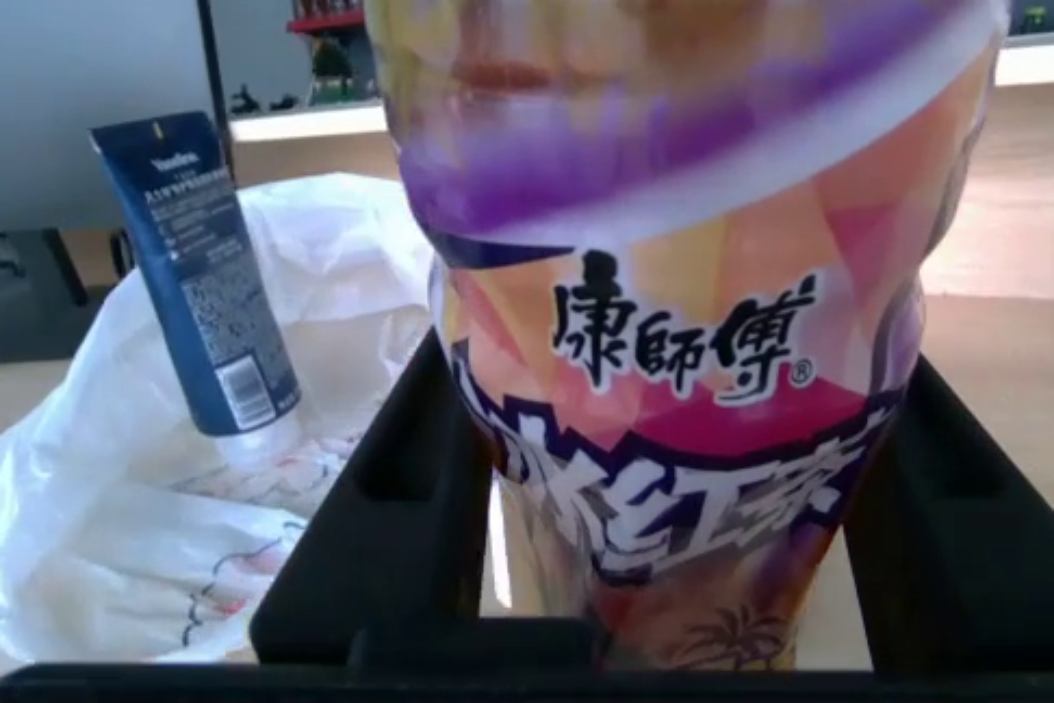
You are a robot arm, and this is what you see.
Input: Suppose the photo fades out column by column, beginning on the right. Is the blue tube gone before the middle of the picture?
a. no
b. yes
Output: a.
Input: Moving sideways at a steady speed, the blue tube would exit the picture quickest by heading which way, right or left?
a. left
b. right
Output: a.
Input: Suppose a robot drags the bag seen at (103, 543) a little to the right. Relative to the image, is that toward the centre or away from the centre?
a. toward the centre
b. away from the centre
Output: a.
